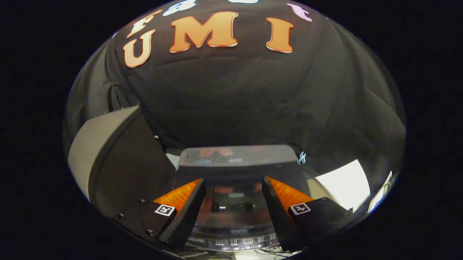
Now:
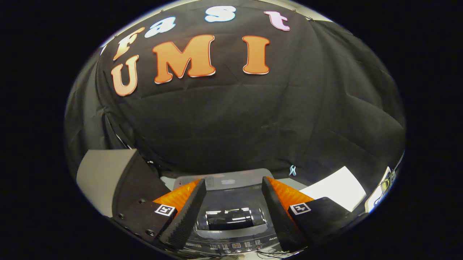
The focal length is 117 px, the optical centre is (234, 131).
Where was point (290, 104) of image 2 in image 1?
[310, 87]
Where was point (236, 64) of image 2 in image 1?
[259, 40]
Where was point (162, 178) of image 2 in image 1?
[166, 154]
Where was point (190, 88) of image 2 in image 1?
[208, 58]
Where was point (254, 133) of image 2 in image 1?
[270, 111]
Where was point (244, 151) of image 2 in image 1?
[257, 129]
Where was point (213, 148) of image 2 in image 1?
[225, 123]
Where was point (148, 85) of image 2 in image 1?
[162, 54]
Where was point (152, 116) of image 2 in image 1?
[163, 86]
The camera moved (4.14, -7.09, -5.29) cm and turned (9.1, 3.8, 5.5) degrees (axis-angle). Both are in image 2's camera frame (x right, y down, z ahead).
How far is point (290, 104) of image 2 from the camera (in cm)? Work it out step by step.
Match in image 1: (310, 87)
Lens distortion: too large to triangulate
Depth by eye ≈ 75.6 cm
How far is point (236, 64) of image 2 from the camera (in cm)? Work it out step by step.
Match in image 1: (259, 40)
Lens distortion: too large to triangulate
Depth by eye ≈ 56.2 cm
